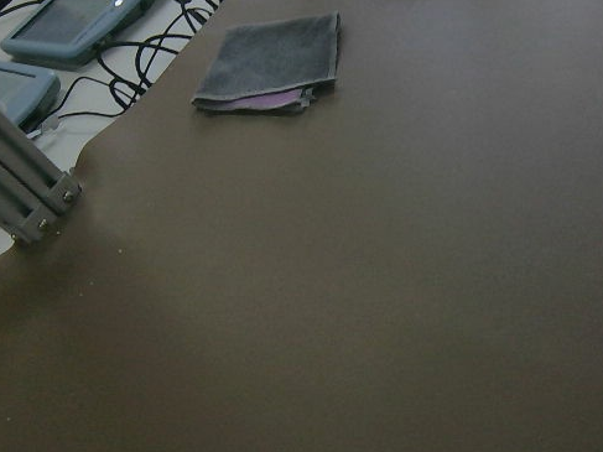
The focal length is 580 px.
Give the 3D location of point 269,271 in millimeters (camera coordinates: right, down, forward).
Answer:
(-22, 32, 400)

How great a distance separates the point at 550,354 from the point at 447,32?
1.011 feet

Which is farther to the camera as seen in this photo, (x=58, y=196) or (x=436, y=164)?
(x=58, y=196)

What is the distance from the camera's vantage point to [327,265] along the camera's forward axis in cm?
38.7

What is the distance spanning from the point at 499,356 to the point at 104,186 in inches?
14.45

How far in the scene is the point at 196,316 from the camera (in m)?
0.396

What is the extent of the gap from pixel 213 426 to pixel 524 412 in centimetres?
17.6

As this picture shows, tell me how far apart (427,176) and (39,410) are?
12.19 inches

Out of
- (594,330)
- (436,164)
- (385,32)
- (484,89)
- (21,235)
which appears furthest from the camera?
(385,32)

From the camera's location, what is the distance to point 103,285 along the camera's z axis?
44.2 centimetres

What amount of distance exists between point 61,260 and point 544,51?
0.420m

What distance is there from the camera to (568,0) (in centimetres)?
47.6

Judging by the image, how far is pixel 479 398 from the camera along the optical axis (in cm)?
30.1

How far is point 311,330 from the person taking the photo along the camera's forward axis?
360mm

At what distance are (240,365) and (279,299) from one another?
0.166 ft

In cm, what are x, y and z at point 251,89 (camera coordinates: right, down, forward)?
(-4.5, -12.4, 53.0)

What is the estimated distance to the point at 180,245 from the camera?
1.451ft

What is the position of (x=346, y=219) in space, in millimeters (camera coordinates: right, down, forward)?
(32, -4, 407)

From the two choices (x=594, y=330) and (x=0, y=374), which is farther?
(x=0, y=374)

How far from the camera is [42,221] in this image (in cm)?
49.5

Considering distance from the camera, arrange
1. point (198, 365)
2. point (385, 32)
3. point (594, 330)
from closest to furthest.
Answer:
point (594, 330) → point (198, 365) → point (385, 32)

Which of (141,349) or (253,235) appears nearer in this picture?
(141,349)

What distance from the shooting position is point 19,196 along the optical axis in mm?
474
